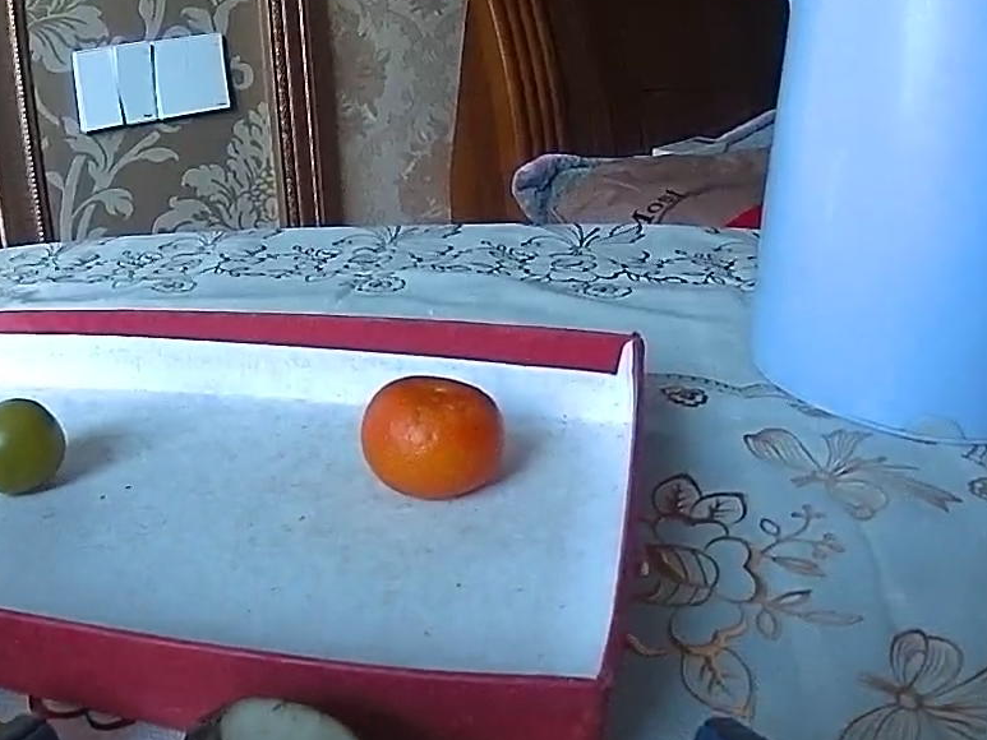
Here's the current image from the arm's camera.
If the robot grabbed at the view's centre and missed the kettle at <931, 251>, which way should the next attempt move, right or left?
Right.
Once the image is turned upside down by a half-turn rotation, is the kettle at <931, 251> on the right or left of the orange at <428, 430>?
Left.
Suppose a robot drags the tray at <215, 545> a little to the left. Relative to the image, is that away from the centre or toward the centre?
Away from the centre.
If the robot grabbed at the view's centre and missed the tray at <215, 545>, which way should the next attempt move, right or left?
Left.
